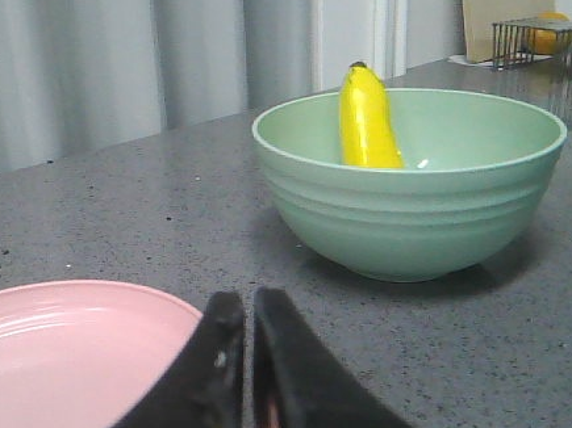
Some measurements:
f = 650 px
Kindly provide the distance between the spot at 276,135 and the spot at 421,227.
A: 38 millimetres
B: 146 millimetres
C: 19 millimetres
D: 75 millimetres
B

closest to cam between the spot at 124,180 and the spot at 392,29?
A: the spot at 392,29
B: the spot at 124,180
B

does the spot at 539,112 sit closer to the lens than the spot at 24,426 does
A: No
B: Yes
A

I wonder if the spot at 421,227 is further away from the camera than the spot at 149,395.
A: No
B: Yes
B

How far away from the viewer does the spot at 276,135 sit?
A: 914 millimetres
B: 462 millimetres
B

